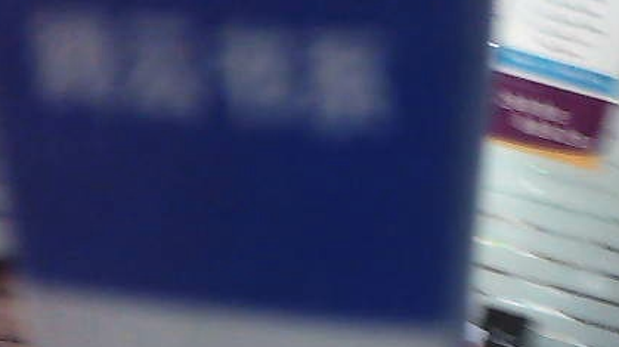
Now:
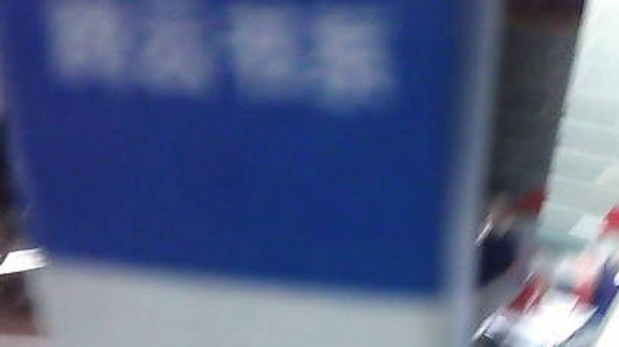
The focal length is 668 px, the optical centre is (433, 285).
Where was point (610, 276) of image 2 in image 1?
hidden
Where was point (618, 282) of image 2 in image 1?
hidden
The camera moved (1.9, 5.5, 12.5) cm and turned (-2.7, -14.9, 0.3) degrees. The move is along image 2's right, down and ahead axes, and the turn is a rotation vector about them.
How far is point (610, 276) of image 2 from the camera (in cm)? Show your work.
Same point in image 1: hidden, so can't triangulate
Estimated depth ≈ 118.7 cm
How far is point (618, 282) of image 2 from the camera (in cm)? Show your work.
Same point in image 1: hidden, so can't triangulate
Estimated depth ≈ 118.3 cm
